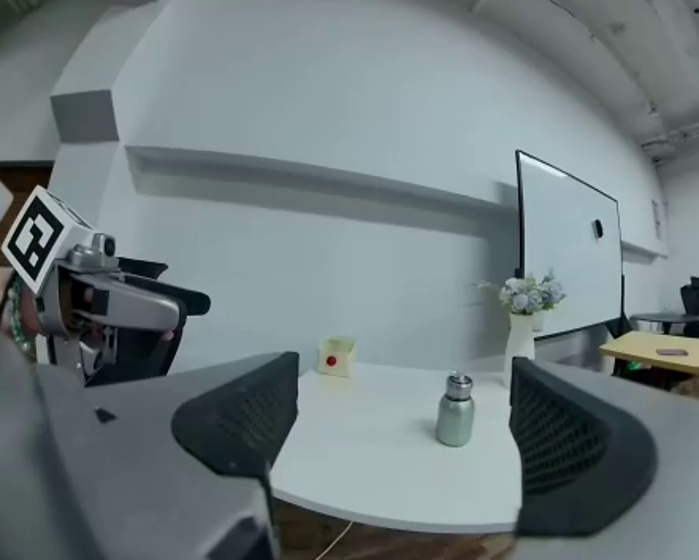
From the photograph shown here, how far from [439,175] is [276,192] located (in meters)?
0.744

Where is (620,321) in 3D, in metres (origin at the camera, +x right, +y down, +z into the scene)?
(2.160, 0.458, 1.208)

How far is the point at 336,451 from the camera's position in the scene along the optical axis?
439mm

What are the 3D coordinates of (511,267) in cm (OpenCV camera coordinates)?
(96.5, -5.2, 123.2)

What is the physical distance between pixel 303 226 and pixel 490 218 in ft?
3.405

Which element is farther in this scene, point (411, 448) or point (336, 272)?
point (336, 272)

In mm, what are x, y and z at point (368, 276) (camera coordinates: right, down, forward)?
(85, -13, 1098)

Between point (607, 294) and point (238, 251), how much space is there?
7.238ft

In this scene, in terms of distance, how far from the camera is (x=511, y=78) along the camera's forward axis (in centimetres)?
106.6

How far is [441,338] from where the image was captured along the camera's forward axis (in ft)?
3.848

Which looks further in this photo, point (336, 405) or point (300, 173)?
point (300, 173)

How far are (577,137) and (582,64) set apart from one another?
1.008m

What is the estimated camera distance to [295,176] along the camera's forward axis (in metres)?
1.022

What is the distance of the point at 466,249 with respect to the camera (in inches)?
46.54

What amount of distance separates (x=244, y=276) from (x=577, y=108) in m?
2.980

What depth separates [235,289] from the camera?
1009mm

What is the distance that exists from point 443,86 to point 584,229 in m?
1.212

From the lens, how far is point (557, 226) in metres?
0.925

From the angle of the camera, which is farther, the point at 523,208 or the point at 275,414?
the point at 523,208

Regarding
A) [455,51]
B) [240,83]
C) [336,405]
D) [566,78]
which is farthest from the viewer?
[566,78]

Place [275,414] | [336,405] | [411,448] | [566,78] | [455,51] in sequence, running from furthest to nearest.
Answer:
[566,78], [455,51], [336,405], [411,448], [275,414]

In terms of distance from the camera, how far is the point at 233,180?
98.2 cm

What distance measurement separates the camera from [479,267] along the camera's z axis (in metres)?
1.198
